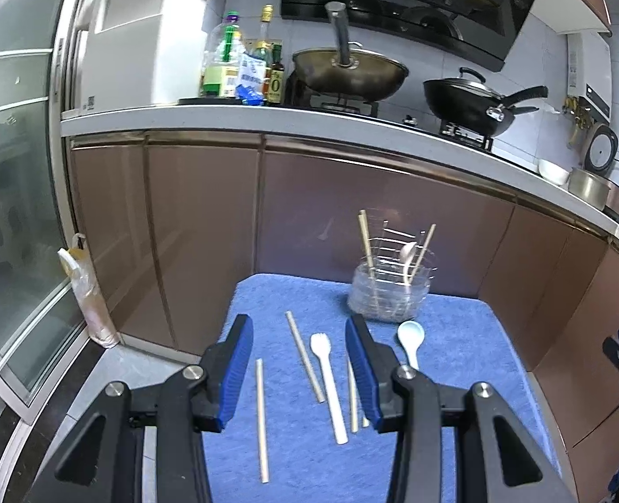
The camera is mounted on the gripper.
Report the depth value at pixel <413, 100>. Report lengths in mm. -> About 865 millimeters from the camera.
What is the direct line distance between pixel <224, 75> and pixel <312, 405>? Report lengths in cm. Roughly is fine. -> It's about 71 centimeters.
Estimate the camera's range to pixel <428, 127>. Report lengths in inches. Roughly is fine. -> I'd say 36 inches.
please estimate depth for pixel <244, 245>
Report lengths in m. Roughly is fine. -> Pixel <244, 245> sits about 0.56 meters away.
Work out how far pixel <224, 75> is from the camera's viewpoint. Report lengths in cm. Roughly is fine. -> Roughly 55 centimeters.
